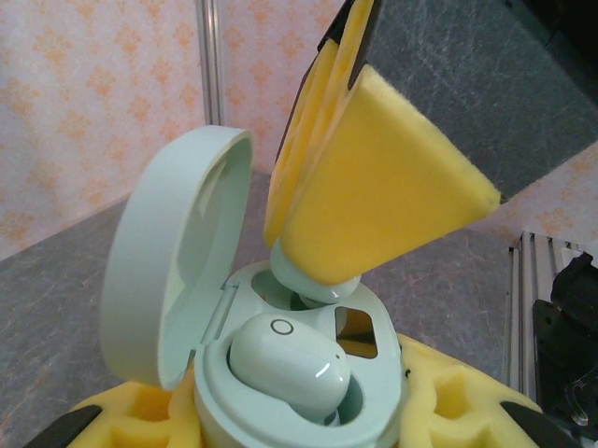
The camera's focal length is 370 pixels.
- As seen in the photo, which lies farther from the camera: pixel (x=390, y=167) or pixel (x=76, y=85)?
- Pixel (x=76, y=85).
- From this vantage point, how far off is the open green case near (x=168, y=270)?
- About 49 millimetres.
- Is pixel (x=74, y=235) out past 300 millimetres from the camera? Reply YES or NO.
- YES.
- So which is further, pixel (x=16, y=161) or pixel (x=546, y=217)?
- Pixel (x=546, y=217).
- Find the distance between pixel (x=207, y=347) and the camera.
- About 66 millimetres.
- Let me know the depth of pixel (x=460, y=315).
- About 511 millimetres.
